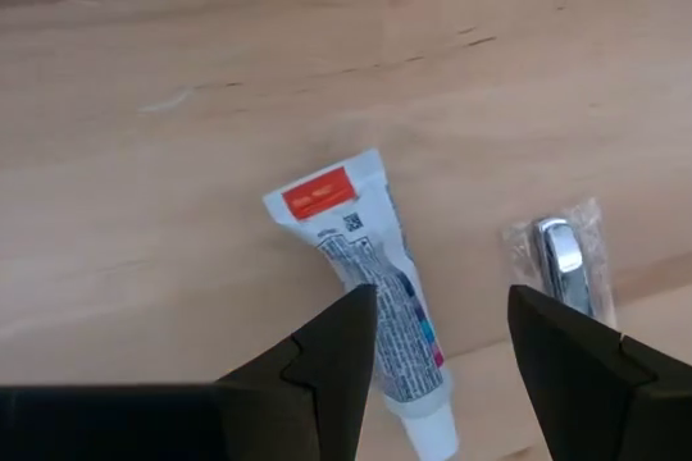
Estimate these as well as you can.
gripper has to go right for the white tube?
1) Yes
2) No
2
How far past the fingertips, in the pointing direction, is the white tube?
17 mm
